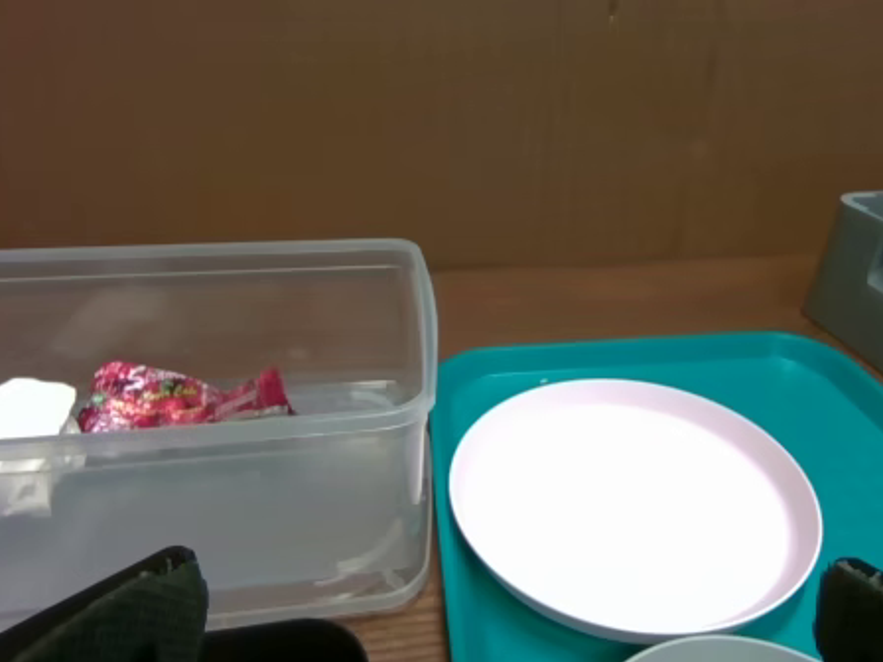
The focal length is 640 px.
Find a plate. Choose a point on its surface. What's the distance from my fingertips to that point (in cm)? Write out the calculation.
Where the fingertips would meet: pixel (508, 583), depth ≈ 9.5 cm
Plate: pixel (637, 505), depth ≈ 33.8 cm
Forward = object depth - fingertip depth = 33.8 - 9.5 = 24.3 cm
Right of the fingertips ≈ 6.6 cm
Down from the fingertips ≈ 4.5 cm
Distance = sqrt(forward^2 + right^2 + down^2) = sqrt(24.3^2 + 6.6^2 + 4.5^2) = 25.6 cm
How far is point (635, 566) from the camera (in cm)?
30.3
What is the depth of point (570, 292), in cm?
58.6
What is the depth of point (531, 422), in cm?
38.3
